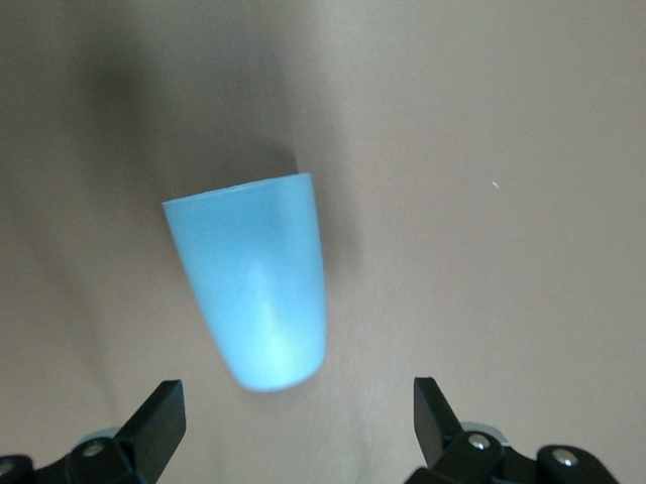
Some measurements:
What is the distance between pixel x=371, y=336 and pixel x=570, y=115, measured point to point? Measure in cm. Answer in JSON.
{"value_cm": 19.2}
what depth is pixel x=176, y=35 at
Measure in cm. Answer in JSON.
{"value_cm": 22.6}
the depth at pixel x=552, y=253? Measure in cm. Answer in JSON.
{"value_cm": 25.7}
